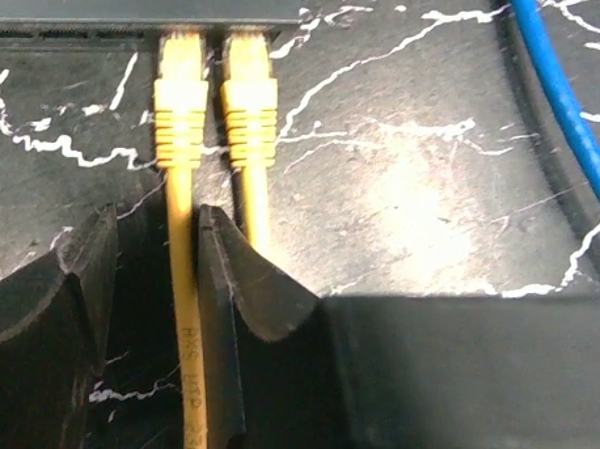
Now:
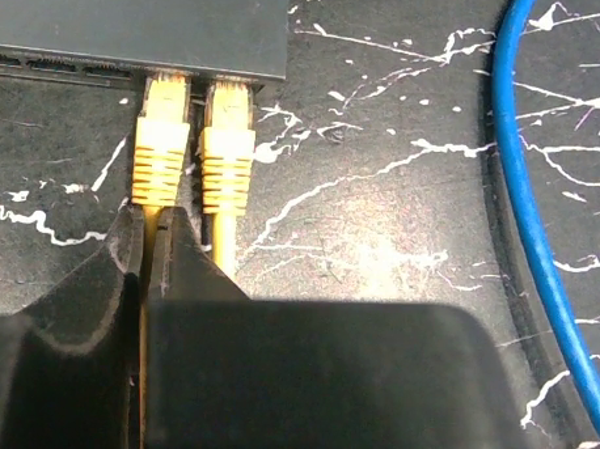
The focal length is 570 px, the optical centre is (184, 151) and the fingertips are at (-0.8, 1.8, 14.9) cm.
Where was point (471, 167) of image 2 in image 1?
[487, 31]
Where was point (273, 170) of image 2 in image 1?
[287, 64]
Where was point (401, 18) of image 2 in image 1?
out of view
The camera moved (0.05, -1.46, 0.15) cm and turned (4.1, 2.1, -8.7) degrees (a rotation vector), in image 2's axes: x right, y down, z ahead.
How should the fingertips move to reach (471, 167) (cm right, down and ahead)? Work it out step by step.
Match in image 1: (487, 31)
Lens distortion: small
Corrected for the turn = (487, 31) rotated by (-4.1, -2.1, 8.7) degrees = (469, 119)
Disparity in y = 119 - 167 = -48 px
Pixels from centre = 119 - 151 = -32 px
Depth = (focal length · move down - pixels from centre · move ahead) / disparity = (570 · (-1.46) - (-32) · 0.15) / (-48) = (-832.2 - (-4.8)) / (-48) = -827.4 / (-48) = 17.2 cm
Right of the camera = (x - centre x) · depth / focal length = (471 - 184) · 17.2 / 570 = 8.7 cm
Down from the camera = (y - centre y) · depth / focal length = (167 - 151) · 17.2 / 570 = 0.5 cm
From the fingertips = (right, down, depth) - fingertips = (8.7, 0.5, 17.2) - (-0.8, 1.8, 14.9) = (9.5, -1.3, 2.3) cm
If I closed now, would that point be between the fingertips? no
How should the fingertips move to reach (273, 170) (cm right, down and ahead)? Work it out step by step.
Match in image 1: (287, 64)
Lens distortion: small
Corrected for the turn = (287, 64) rotated by (-4.1, -2.1, 8.7) degrees = (274, 120)
Disparity in y = 120 - 170 = -50 px
Pixels from centre = 120 - 151 = -31 px
Depth = (focal length · move down - pixels from centre · move ahead) / disparity = (570 · (-1.46) - (-31) · 0.15) / (-50) = (-832.2 - (-4.65)) / (-50) = -827.55 / (-50) = 16.6 cm
Right of the camera = (x - centre x) · depth / focal length = (273 - 184) · 16.6 / 570 = 2.6 cm
Down from the camera = (y - centre y) · depth / focal length = (170 - 151) · 16.6 / 570 = 0.6 cm
From the fingertips = (right, down, depth) - fingertips = (2.6, 0.6, 16.6) - (-0.8, 1.8, 14.9) = (3.4, -1.2, 1.7) cm
If I closed now, would that point be between the fingertips? no
